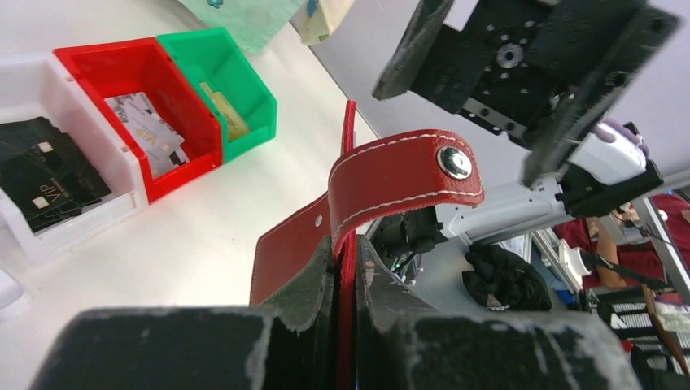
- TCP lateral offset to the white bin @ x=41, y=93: left: 33.5cm
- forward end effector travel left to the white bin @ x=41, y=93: 25.1cm
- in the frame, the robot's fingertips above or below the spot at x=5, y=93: below
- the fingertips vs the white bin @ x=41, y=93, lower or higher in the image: lower
